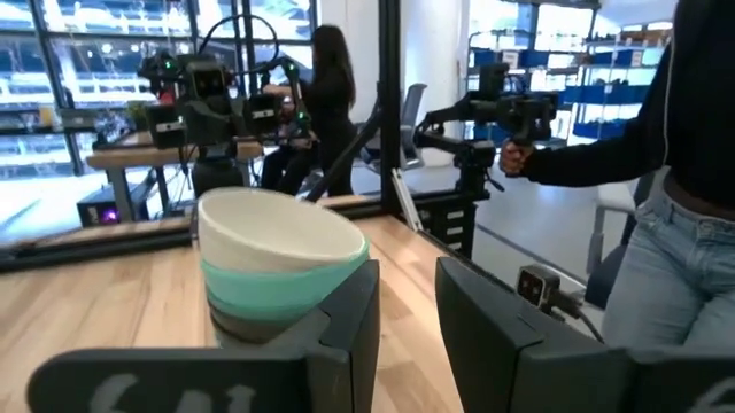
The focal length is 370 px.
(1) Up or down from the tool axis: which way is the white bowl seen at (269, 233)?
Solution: down
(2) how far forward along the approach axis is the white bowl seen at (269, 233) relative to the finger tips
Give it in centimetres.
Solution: 24.9
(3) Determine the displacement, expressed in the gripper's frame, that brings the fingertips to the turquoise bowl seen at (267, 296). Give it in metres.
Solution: left by 0.088, then down by 0.099, then forward by 0.140
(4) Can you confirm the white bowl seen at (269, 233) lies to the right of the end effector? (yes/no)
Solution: No
